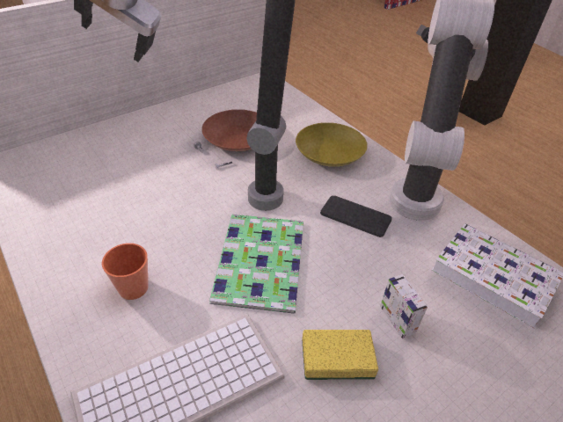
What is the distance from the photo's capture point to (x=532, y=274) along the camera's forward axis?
85.2 centimetres

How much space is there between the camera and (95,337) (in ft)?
2.472

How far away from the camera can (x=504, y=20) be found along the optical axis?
213.8 cm

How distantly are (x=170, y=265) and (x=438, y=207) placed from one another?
576 mm

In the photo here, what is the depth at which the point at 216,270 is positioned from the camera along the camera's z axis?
86.9 centimetres

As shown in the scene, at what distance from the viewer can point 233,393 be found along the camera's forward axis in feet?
2.232

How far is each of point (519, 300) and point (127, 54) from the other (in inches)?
41.98

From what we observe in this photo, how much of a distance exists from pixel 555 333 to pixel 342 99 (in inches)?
78.31

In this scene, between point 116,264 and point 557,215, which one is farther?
point 557,215

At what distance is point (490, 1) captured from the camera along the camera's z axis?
83.4cm

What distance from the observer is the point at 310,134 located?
1183 mm

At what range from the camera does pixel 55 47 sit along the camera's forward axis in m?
1.056

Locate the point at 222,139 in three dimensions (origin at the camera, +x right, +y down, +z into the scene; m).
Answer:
(-0.157, -0.189, 1.184)

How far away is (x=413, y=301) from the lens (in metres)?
0.736

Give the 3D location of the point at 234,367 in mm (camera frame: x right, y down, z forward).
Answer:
(-75, 249, 710)

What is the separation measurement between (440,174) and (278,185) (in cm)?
34.2

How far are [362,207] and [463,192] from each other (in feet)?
3.943

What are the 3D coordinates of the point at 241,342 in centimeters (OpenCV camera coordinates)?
(-6.6, 21.7, 74.0)

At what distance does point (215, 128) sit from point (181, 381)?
702 mm
